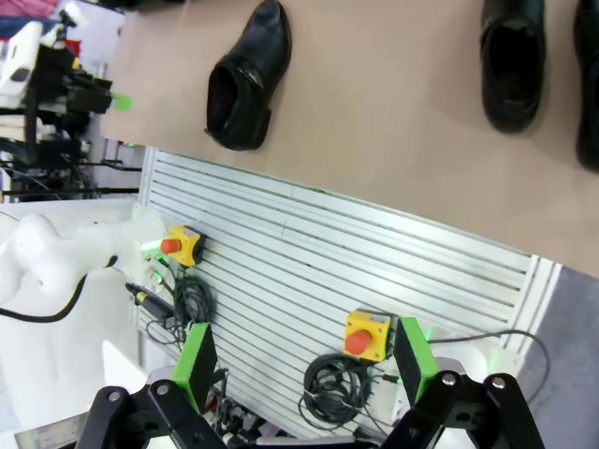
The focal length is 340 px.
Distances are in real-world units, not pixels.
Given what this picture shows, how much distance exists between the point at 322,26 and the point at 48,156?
2.87m

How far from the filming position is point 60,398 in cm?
167.3

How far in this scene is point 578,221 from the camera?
332 millimetres

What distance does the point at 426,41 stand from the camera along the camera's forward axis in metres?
0.41

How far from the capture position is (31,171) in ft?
7.69

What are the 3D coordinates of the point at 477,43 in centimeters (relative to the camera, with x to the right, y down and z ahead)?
(24.0, -25.5, 37.0)

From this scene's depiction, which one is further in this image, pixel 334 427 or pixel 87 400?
pixel 87 400

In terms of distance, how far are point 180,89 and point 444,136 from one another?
1.737 feet

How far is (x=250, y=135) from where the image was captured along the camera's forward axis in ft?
1.65

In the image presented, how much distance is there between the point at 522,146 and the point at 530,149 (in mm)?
11

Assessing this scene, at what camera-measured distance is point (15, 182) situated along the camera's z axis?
2.23m

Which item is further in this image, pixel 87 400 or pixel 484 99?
pixel 87 400

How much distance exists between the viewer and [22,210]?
136.7cm

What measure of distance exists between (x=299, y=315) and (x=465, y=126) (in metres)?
0.50

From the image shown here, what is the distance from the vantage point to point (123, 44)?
757 mm

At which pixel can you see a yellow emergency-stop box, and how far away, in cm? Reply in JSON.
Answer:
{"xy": [367, 335], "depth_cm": 55.5}

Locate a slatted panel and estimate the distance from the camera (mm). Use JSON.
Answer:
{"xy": [309, 243], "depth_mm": 685}

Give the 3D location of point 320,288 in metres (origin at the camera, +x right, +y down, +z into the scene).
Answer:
(0.039, 0.116, 0.681)

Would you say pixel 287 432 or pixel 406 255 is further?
pixel 287 432
